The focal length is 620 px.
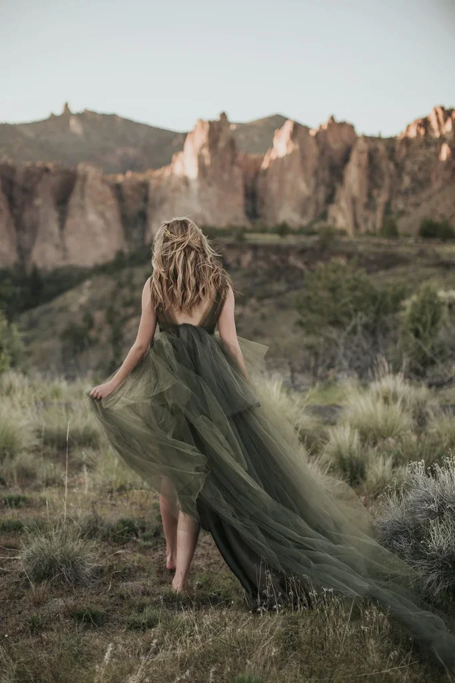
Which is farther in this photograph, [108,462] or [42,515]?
[108,462]

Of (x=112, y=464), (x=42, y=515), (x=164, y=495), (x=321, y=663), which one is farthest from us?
(x=112, y=464)

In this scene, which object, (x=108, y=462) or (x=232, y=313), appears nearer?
(x=232, y=313)

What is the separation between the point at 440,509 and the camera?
3.62 meters

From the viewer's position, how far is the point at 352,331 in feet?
46.2

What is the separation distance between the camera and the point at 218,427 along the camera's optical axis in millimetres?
3271

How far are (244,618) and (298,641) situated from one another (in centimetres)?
34

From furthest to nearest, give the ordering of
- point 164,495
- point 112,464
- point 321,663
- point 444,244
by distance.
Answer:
point 444,244
point 112,464
point 164,495
point 321,663

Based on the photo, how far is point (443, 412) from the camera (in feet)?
22.4

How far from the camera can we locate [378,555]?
337cm

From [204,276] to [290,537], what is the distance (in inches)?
58.2

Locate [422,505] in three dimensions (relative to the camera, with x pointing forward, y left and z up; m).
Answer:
(3.68, -1.16, -0.97)

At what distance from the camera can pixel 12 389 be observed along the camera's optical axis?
8562mm

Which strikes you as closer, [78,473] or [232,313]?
[232,313]

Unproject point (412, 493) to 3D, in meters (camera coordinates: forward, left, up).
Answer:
(3.84, -1.15, -0.95)

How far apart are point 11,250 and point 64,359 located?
151ft

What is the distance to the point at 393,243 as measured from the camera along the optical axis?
4872 cm

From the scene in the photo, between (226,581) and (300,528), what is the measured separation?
0.80 m

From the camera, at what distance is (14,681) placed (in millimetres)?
2439

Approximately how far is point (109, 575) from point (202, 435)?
1240 mm

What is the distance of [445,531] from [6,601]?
7.99ft

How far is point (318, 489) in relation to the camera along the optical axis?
136 inches

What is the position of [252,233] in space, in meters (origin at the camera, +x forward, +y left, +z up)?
(61.94, -2.53, 10.77)
